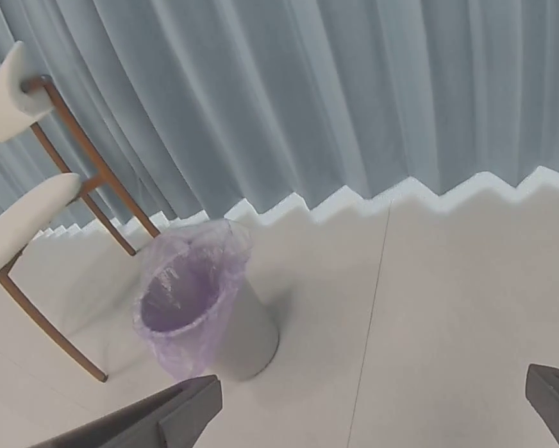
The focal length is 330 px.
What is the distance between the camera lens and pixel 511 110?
61.7 cm

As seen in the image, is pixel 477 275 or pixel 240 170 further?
pixel 240 170

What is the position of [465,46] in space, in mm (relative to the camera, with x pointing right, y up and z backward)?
(401, 413, -615)

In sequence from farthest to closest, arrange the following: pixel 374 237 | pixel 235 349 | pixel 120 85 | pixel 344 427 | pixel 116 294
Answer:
pixel 116 294 → pixel 120 85 → pixel 374 237 → pixel 235 349 → pixel 344 427

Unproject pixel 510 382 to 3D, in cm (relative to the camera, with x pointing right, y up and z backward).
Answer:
(38.3, -28.6, -44.8)

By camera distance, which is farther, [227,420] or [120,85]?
[120,85]

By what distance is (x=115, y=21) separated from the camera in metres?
0.835

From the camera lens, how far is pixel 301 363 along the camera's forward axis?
0.681 meters

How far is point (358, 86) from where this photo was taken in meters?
0.754

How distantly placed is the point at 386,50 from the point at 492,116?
31.4 centimetres

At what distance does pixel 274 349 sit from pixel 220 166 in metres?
0.667

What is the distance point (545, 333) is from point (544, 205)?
0.378 meters

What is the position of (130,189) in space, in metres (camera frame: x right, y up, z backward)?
(-0.612, 0.136, -1.356)

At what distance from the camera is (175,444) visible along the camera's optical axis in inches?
3.07

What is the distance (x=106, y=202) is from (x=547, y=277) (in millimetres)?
1587

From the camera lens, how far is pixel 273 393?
65.9 cm

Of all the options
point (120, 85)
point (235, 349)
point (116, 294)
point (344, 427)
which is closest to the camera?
point (344, 427)

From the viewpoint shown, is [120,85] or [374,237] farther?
[120,85]

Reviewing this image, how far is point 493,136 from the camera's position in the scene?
2.343ft

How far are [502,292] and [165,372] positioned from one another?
0.829m

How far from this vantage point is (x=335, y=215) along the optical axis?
100.8 cm

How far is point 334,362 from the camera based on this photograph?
64.9cm

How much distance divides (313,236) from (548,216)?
655 mm
